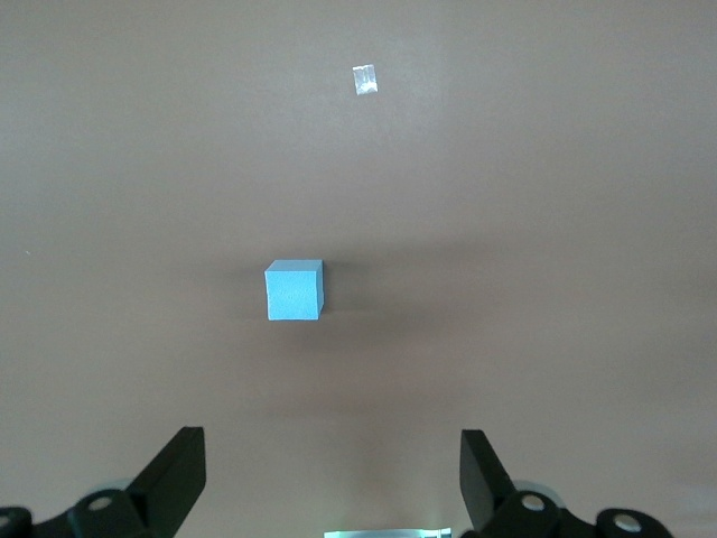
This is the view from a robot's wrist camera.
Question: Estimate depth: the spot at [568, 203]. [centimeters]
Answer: 53.2 cm.

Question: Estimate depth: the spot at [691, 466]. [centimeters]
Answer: 64.0 cm.

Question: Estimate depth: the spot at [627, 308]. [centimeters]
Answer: 57.1 cm.

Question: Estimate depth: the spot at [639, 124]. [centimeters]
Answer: 50.6 cm.

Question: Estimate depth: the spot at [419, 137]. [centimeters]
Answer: 51.1 cm.

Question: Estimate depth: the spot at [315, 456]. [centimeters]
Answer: 63.7 cm.

